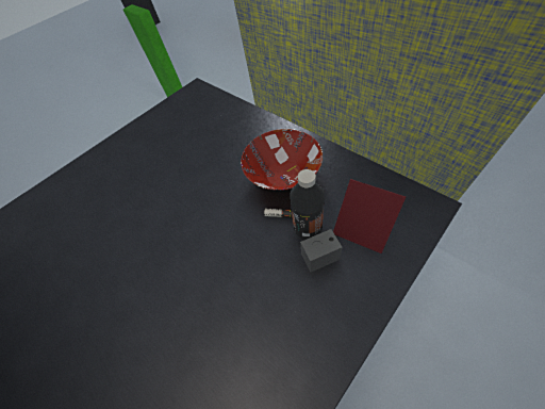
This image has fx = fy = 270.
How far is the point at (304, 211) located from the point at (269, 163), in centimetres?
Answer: approximately 26.0 cm
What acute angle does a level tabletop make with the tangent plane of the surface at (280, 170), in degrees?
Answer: approximately 0 deg
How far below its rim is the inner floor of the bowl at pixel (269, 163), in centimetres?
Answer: approximately 6.1 cm
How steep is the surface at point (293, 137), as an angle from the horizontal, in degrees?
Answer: approximately 52 deg
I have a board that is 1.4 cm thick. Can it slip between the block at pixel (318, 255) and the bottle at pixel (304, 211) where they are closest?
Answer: yes
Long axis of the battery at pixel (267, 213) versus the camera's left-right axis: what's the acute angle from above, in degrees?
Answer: approximately 8 deg
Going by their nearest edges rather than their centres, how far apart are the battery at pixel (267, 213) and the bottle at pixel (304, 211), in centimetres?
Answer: approximately 0.8 cm
